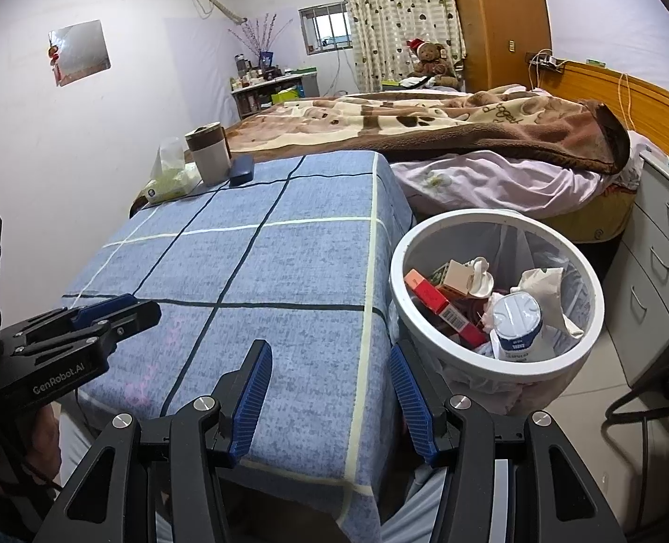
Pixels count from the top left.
Could you estimate how far the white bottle at (517, 326) is from the camera, in centimeters? 20.0 centimeters
What's the distance between the white wastebasket at (428, 340) and the point at (475, 104), in centimeters? 117.4 centimeters
Could you estimate how far the red carton at (433, 303) is from the camera, in centimeters? 24.1 centimeters
For this image, determine the depth of the white wastebasket at (428, 340). [centimeters] 21.7 centimeters
Tell me how far into the scene the point at (513, 78) sits, measured from the camera. [centimeters] 139.2 centimeters
I'd like to know the distance between the white bottle at (517, 326) and the red carton at (433, 303). [centimeters] 7.8 centimeters
